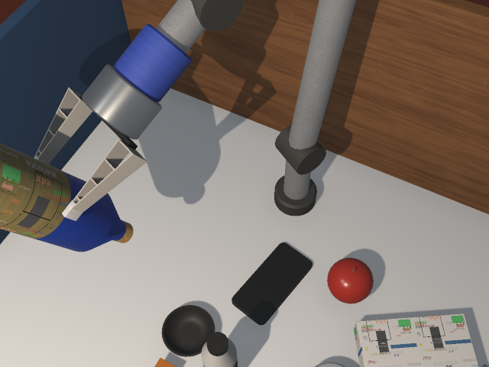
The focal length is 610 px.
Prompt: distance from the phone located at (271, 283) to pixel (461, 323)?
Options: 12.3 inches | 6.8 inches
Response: 12.3 inches

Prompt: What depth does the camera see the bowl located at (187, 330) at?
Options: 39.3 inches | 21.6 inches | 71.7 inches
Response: 39.3 inches

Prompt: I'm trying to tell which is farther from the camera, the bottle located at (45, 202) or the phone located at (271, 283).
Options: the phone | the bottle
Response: the phone

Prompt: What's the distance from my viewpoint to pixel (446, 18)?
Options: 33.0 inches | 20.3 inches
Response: 33.0 inches

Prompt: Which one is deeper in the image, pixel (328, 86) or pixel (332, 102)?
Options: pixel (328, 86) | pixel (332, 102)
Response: pixel (332, 102)

